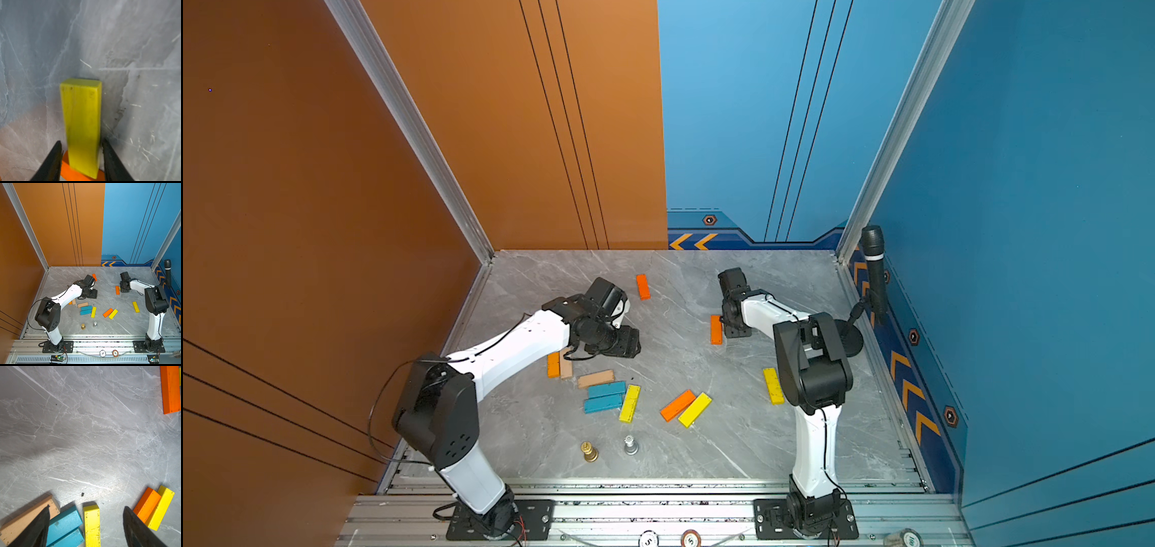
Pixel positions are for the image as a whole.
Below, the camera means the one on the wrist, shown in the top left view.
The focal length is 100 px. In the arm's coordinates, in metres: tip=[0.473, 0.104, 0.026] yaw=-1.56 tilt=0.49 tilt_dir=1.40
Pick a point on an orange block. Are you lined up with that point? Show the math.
Orange block: pixel (73, 174)
Going straight down, the gripper lands at: (83, 146)
Gap right in the picture ≈ -0.009 m
Gap up in the picture ≈ -0.040 m
Picture right, in the arm's axes = (cos(yaw), sin(yaw)) = (cos(-1.56), sin(-1.56)) = (0.011, -1.000)
Picture up, in the arm's axes = (-sin(yaw), cos(yaw)) = (1.000, 0.011)
Move = gap right × picture right + gap up × picture up = -0.009 × (0.011, -1.000) + (-0.040) × (1.000, 0.011) = (-0.040, 0.009) m
Goal = tip + move = (0.473, 0.104) + (-0.040, 0.009) = (0.433, 0.113) m
Length of the move = √((-0.040)² + 0.009²) = 0.041 m
Lined up (within 0.02 m)? 0.041 ≥ 0.02, so no
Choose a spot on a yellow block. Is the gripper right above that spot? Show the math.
Yellow block: pixel (81, 119)
Going straight down, the gripper lands at: (83, 146)
Gap right in the picture ≈ 0.000 m
Gap up in the picture ≈ 0.032 m
Picture right, in the arm's axes = (cos(yaw), sin(yaw)) = (cos(-1.56), sin(-1.56)) = (0.011, -1.000)
Picture up, in the arm's axes = (-sin(yaw), cos(yaw)) = (1.000, 0.011)
Move = gap right × picture right + gap up × picture up = 0.000 × (0.011, -1.000) + 0.032 × (1.000, 0.011) = (0.032, 0.000) m
Goal = tip + move = (0.473, 0.104) + (0.032, 0.000) = (0.505, 0.104) m
Length of the move = √(0.032² + 0.000²) = 0.032 m
Lined up (within 0.02 m)? 0.032 ≥ 0.02, so no
